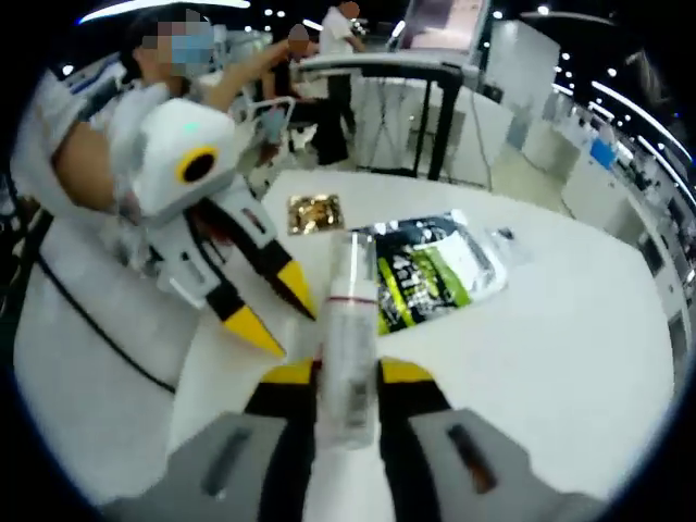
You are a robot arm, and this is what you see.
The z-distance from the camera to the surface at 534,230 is 10.1 in.
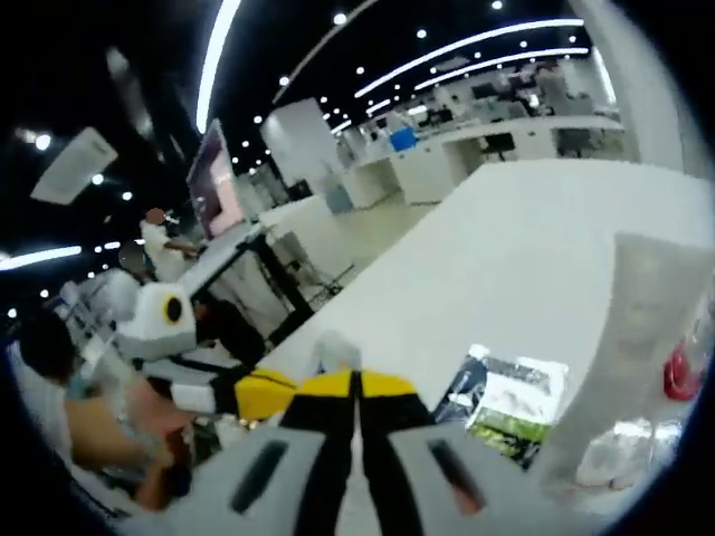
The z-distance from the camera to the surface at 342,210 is 160.2 in.
